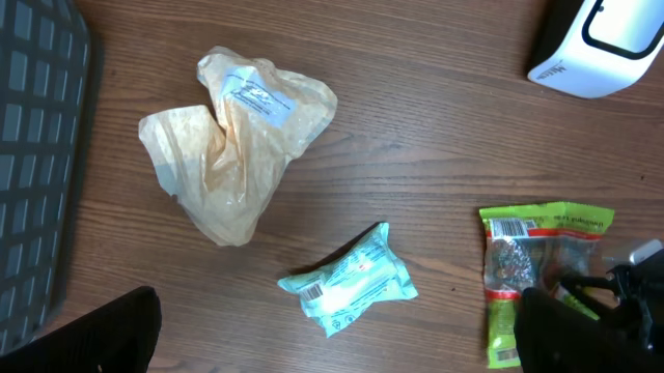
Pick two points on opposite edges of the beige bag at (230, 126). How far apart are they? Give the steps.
True size ~ 15.9 cm
Edges: (179, 202), (273, 65)
Size in pixels = sqrt((273 - 179)**2 + (202 - 65)**2) = 166 px
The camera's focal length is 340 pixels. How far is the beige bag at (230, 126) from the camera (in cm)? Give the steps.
Distance = focal length * true size / size in pixels = 340 * 15.9 / 166 = 32.6 cm
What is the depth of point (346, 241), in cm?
37.8
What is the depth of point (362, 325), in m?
0.386
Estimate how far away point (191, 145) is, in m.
0.297
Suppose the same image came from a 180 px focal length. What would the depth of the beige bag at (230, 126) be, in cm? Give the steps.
Distance = focal length * true size / size in pixels = 180 * 15.9 / 166 = 17.2 cm
